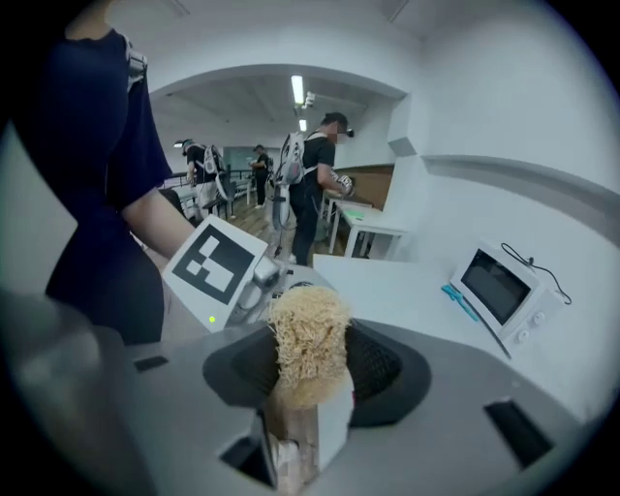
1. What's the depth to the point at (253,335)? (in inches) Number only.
3
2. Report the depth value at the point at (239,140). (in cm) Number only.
356
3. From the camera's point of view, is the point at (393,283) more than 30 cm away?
yes
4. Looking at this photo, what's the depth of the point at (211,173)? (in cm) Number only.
165
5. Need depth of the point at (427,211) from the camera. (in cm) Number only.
118
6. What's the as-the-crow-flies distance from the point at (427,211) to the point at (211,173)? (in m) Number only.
2.64
